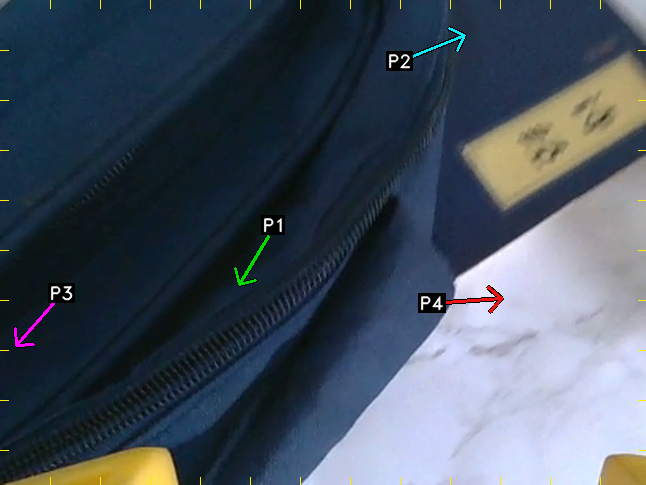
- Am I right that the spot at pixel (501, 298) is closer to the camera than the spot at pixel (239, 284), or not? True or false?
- false
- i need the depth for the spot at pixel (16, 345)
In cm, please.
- 15.7cm
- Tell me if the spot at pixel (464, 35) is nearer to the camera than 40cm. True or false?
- true
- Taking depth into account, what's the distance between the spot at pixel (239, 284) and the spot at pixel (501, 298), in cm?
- 12.6cm
